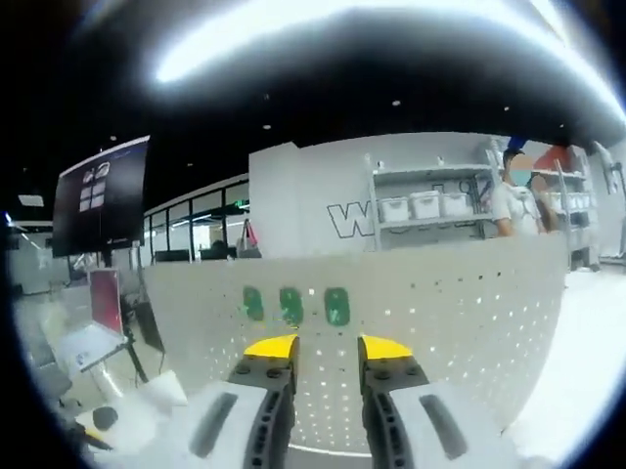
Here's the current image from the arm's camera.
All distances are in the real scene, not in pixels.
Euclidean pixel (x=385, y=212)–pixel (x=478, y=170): 1.33 meters
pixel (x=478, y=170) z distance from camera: 1.85 meters
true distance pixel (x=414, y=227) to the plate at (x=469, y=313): 2.46 meters
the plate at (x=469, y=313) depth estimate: 0.17 meters
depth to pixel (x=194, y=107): 1.68 meters
